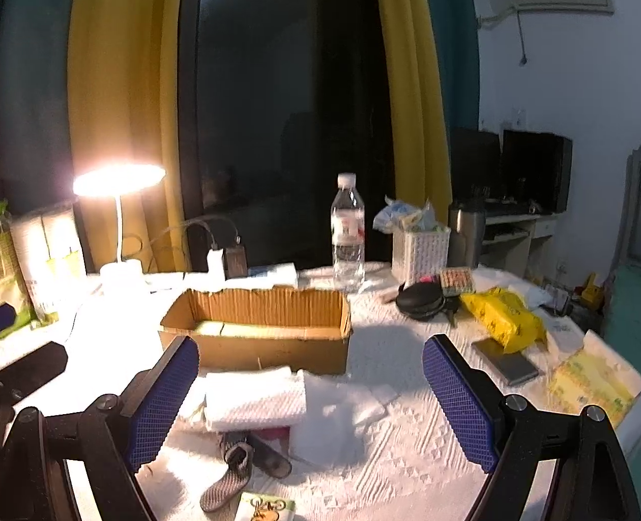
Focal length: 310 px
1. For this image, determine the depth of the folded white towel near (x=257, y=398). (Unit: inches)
11.6 inches
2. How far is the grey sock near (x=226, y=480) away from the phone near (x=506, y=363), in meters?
0.378 meters
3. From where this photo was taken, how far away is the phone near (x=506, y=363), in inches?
14.5 inches
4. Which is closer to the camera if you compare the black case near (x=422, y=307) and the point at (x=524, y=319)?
The point at (x=524, y=319)
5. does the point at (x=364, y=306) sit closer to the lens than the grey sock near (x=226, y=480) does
No
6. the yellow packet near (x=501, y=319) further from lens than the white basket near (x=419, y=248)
No
